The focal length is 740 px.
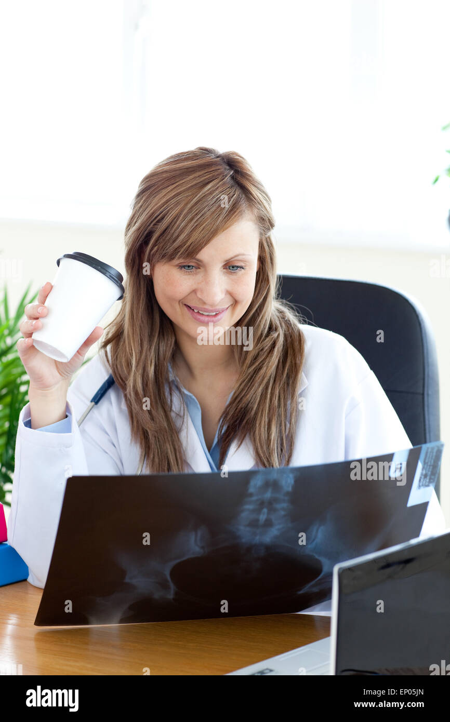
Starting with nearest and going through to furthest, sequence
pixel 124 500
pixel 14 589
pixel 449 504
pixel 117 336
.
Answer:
pixel 124 500, pixel 14 589, pixel 117 336, pixel 449 504

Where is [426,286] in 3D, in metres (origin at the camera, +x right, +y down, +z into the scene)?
(0.73, -0.27, 2.69)

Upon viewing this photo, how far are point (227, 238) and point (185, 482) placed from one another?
1.98 feet

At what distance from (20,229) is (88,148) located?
1.33ft

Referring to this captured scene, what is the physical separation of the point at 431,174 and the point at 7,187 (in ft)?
5.16

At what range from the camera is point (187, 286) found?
4.17ft

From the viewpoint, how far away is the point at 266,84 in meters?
2.80

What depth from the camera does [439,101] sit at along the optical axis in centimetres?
272

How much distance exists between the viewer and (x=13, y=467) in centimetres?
223

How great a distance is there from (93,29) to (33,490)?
87.7 inches

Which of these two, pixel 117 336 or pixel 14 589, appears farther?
pixel 117 336

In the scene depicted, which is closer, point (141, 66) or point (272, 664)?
point (272, 664)

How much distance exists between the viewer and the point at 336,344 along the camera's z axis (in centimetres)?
137

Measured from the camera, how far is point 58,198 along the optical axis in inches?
111

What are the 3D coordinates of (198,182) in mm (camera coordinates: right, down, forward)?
(-44, -301, 1253)

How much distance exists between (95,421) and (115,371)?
10 centimetres

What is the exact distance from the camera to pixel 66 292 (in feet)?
3.22

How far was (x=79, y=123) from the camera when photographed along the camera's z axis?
9.23ft

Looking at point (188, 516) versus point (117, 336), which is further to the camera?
point (117, 336)

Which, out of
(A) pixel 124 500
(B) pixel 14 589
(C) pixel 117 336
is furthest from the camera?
(C) pixel 117 336

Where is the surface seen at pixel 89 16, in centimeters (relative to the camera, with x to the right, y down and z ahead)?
(-50, -128, 277)

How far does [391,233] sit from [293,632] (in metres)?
2.09

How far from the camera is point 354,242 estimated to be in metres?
2.73
